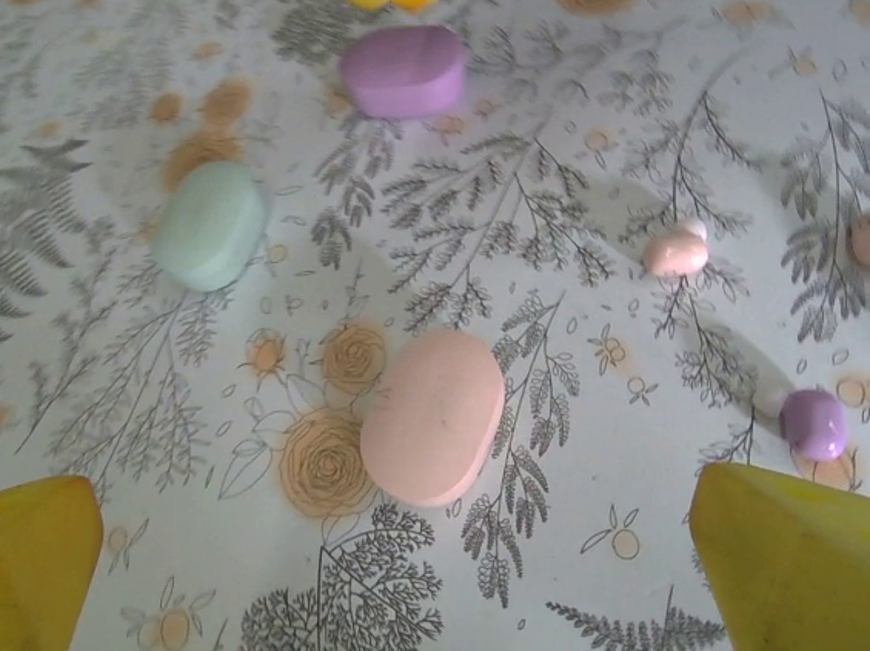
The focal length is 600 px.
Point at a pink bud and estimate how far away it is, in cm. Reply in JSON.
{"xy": [678, 251], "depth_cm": 21.2}
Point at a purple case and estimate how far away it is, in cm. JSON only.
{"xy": [404, 70], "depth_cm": 27.0}
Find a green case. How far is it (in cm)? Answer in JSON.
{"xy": [210, 227], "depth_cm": 25.8}
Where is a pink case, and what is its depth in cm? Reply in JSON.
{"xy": [435, 416], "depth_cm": 19.4}
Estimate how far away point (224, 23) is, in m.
0.364
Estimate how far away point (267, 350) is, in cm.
25.2
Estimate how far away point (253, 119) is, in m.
0.319
